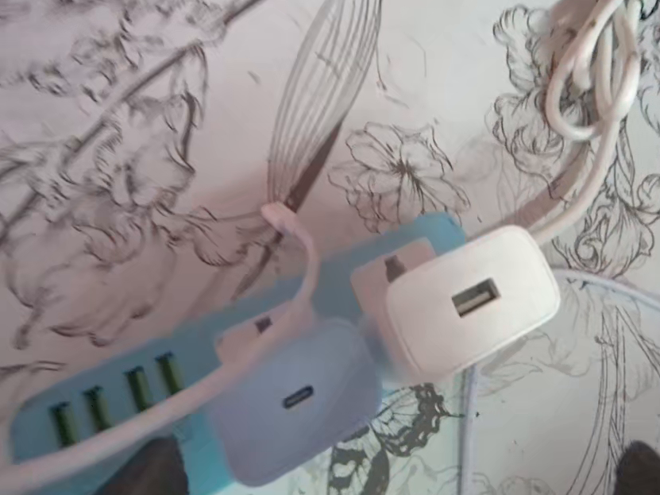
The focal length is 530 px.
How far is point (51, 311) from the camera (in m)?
0.196
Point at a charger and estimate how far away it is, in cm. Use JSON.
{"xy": [465, 303], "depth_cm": 14.0}
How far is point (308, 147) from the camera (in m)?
0.240
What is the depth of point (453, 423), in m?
0.212
